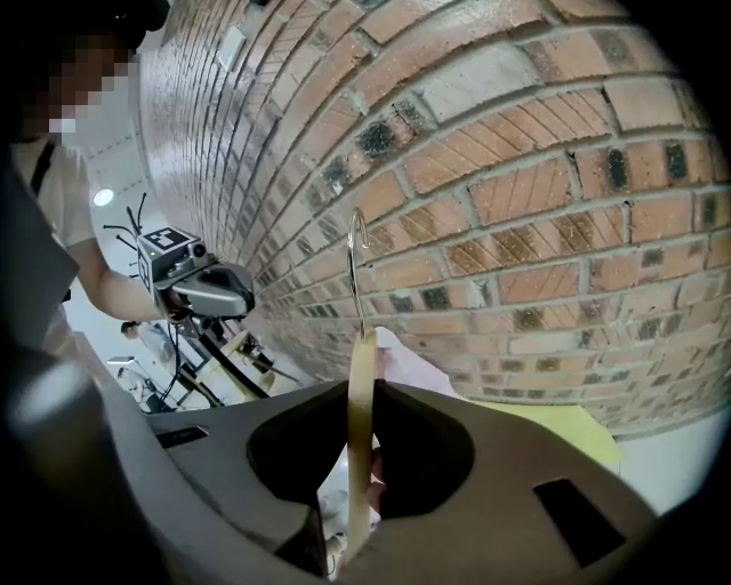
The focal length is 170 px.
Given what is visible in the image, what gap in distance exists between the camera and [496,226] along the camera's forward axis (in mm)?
161

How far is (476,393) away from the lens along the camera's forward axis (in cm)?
36.8

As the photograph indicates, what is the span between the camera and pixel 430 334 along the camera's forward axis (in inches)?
13.02

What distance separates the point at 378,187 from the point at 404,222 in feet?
0.192

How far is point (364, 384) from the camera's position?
3.40 inches

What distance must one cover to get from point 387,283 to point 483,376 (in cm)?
30.4

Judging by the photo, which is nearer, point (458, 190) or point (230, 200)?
point (458, 190)

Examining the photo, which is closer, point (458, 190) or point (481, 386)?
point (458, 190)

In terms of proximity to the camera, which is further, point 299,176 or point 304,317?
point 304,317

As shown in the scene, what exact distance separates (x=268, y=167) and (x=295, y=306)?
0.477m

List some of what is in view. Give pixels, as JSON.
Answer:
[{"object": "wooden hanger", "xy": [359, 447]}]

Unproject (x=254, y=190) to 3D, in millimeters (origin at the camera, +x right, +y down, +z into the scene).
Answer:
(-268, -258, 343)

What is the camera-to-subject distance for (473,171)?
0.140 m

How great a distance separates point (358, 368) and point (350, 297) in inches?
12.19

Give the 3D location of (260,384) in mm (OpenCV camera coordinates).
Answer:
(-996, 875, 1424)

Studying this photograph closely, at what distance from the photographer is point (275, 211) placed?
0.352 m

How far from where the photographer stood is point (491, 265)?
0.621ft

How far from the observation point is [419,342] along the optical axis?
364 millimetres
